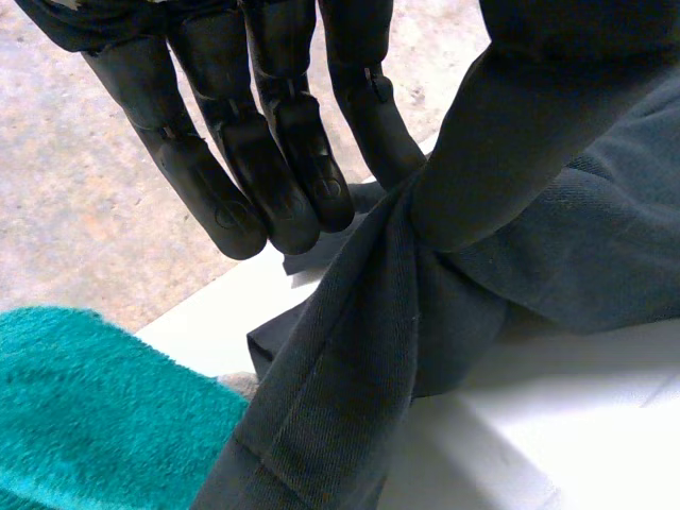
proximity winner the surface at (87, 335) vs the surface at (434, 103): The surface at (87, 335)
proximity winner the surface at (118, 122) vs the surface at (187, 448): The surface at (187, 448)
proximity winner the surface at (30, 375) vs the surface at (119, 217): The surface at (30, 375)
